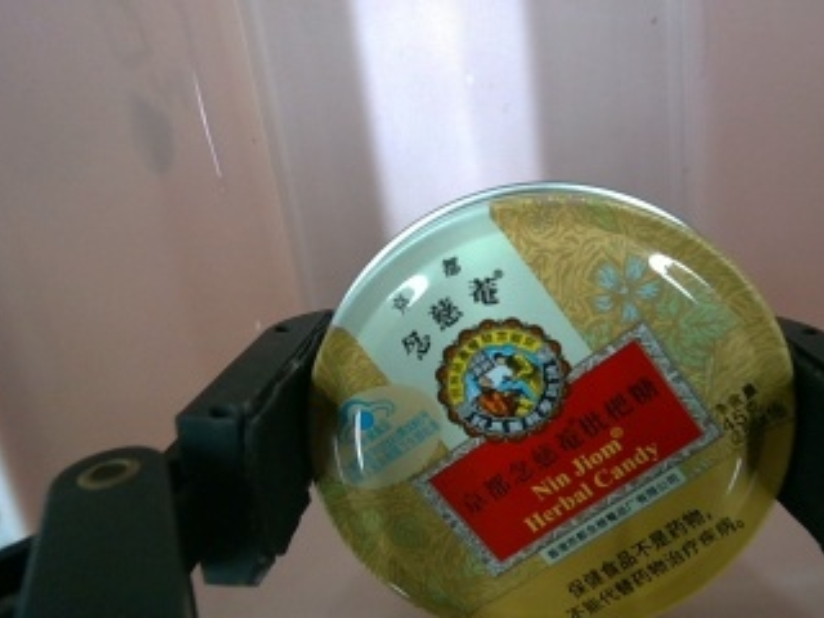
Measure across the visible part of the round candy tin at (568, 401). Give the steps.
Real span ~ 6.5 cm
Opposite edges: (312, 401), (791, 401)
Span in the image = 791 - 312 = 479 px
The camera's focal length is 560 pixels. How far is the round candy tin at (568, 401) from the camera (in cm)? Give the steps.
Distance = focal length * real span / span in the image = 560 * 6.5 / 479 = 7.6 cm
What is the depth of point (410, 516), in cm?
7.9
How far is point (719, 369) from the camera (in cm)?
7.2
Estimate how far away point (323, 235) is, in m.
0.201
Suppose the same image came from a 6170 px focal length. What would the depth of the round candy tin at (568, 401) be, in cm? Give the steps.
Distance = focal length * real span / span in the image = 6170 * 6.5 / 479 = 83.7 cm
